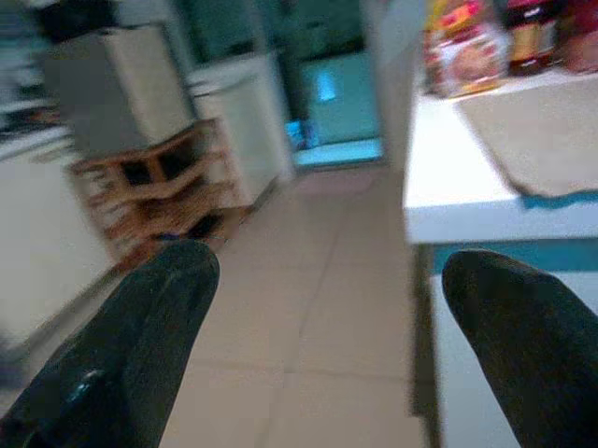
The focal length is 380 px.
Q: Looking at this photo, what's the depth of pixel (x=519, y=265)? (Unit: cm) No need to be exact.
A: Looks like 8 cm.
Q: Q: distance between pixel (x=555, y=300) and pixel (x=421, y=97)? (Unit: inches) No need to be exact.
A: Close to 24 in.
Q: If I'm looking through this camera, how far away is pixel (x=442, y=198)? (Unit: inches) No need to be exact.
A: 12 in.
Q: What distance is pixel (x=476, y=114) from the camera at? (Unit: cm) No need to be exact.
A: 46 cm or so.
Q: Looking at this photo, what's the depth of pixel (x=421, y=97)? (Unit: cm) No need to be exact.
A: The depth is 61 cm.
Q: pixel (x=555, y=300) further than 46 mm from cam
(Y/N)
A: Y
